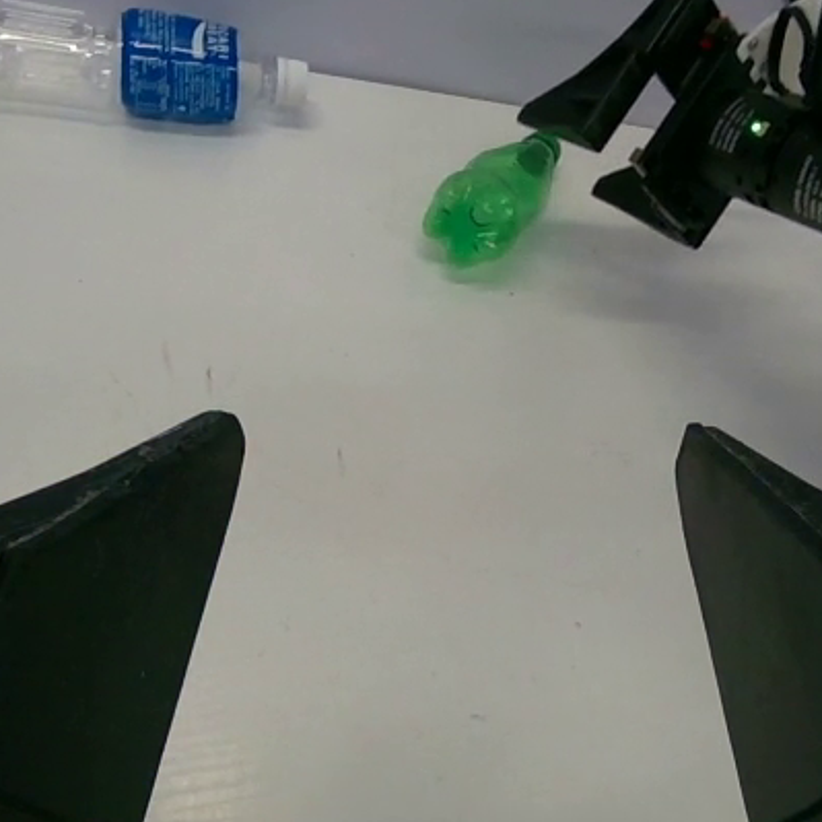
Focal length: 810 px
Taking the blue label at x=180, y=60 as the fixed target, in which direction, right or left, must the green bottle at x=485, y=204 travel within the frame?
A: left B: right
A
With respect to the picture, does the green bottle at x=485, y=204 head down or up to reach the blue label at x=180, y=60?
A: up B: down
A
